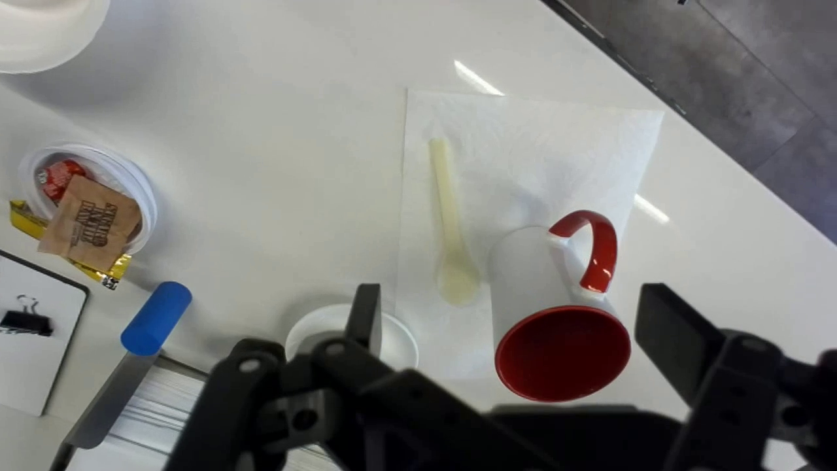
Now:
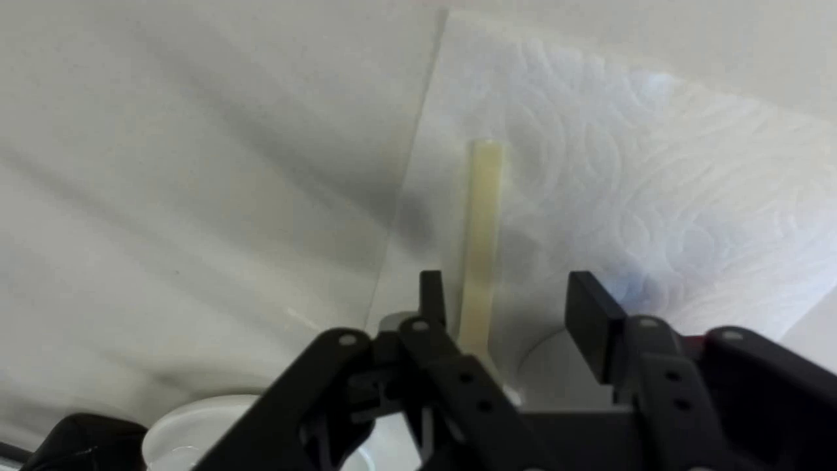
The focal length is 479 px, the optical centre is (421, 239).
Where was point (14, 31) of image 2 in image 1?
[237, 125]
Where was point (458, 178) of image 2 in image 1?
[427, 158]
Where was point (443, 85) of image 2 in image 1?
[411, 117]
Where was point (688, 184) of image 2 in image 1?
[534, 144]
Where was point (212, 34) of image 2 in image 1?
[315, 113]
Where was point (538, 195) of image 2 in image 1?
[466, 161]
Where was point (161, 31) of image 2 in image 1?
[295, 115]
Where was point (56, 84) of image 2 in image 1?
[252, 144]
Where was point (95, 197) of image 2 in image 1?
[264, 196]
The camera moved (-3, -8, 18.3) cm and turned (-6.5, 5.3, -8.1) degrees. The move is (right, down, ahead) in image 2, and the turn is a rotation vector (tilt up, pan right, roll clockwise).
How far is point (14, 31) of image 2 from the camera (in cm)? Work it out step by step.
Same point in image 1: (237, 125)
Lens distortion: small
Without the rotation = (237, 125) rotated by (6.5, -5.3, 8.1) degrees = (200, 29)
Parallax in x = 200 - 14 = 186 px
Pixels from centre = 200 - 421 = -221 px
Depth = (focal length * move right - pixels from centre * move ahead) / parallax = (479 * (-3) - (-221) * 18.3) / 186 = (-1437 - (-4044.3)) / 186 = 2607.3 / 186 = 14.0 cm
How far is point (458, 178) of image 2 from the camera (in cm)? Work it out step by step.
Same point in image 1: (427, 158)
Lens distortion: small
Without the rotation = (427, 158) rotated by (6.5, -5.3, 8.1) degrees = (398, 99)
Parallax in y = 99 - 178 = -79 px
Pixels from centre = 99 - 239 = -140 px
Depth = (focal length * move down - pixels from centre * move ahead) / parallax = (479 * (-8) - (-140) * 18.3) / (-79) = (-3832 - (-2562)) / (-79) = -1270 / (-79) = 16.1 cm
